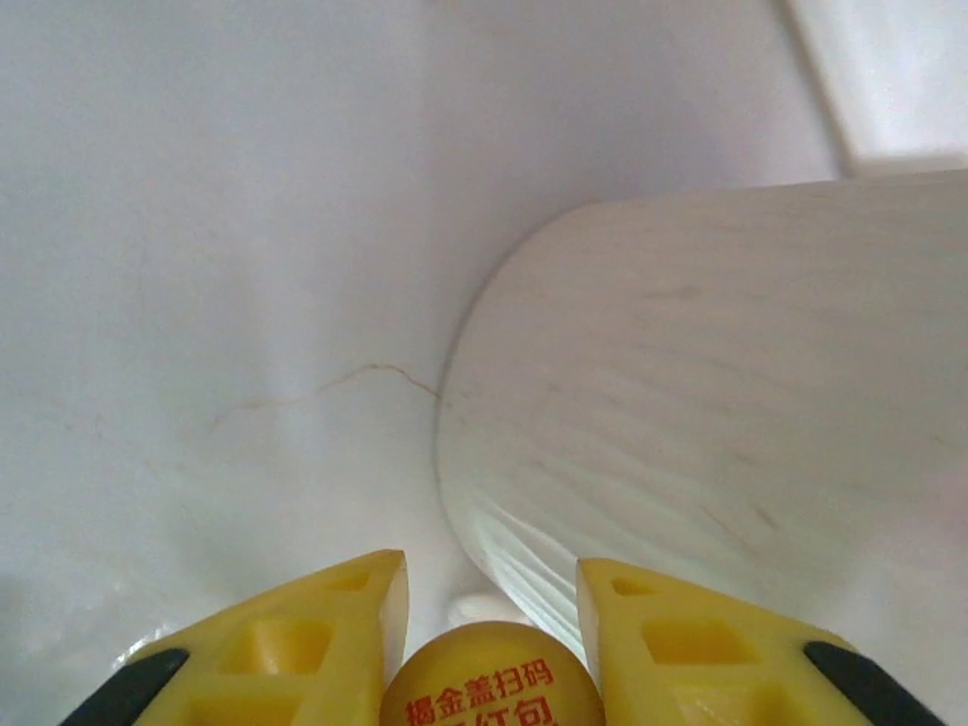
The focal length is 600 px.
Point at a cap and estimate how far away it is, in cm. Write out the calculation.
Location: (492, 684)
Opposite edges: (398, 673), (586, 673)
Size in pixels = 586 - 398 = 188 px
Physical size ≈ 2.4 cm
Distance = focal length * physical size / size in pixels = 600 * 2.4 / 188 = 7.7 cm
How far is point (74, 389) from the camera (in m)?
0.182
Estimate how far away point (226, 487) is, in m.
0.217
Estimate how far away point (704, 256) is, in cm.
19.0
